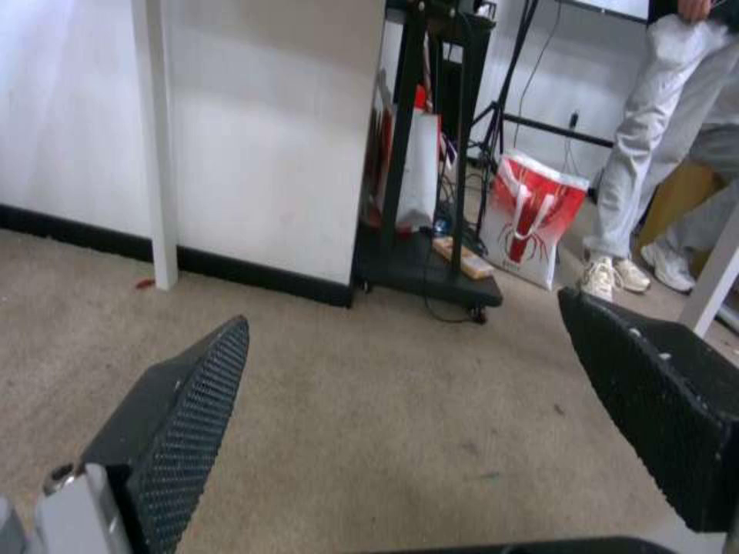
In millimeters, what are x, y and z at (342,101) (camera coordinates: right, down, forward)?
(-61, -290, 786)

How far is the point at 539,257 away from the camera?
50.26 inches

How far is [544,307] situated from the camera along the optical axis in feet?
3.930

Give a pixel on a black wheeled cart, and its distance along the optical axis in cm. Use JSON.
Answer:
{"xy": [431, 261], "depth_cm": 106.1}

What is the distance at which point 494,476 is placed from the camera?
64.0cm

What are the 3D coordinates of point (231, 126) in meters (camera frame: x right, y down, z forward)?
(-0.305, -0.259, 0.808)

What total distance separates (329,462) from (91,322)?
522 mm

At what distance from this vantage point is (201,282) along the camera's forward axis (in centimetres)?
90.0

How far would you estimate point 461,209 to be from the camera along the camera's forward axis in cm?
97.7

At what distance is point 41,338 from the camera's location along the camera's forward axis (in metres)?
0.670

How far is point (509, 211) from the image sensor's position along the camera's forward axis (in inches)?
50.44

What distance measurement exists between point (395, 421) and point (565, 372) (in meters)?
0.508

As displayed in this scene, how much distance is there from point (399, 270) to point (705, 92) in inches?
47.76

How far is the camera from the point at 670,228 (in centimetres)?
165.7

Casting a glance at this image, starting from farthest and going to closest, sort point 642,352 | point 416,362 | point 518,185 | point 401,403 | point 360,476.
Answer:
point 518,185 → point 416,362 → point 401,403 → point 360,476 → point 642,352

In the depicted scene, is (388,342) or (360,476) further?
(388,342)

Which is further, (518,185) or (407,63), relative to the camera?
(518,185)

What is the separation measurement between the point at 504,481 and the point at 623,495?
0.757 ft
